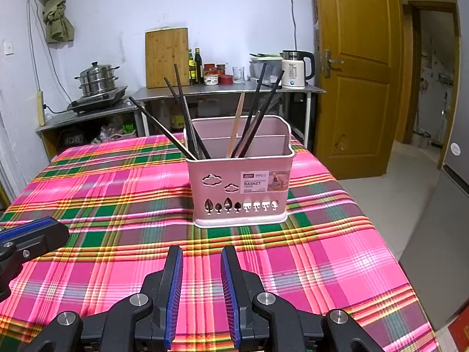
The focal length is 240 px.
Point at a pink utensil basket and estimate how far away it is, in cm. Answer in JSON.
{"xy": [245, 191], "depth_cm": 32.9}
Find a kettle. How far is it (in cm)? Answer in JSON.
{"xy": [294, 78], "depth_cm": 120.5}
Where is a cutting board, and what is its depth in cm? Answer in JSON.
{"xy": [167, 45], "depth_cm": 144.6}
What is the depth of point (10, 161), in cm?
109.0
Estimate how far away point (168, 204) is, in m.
0.42
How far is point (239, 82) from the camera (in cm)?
152.4
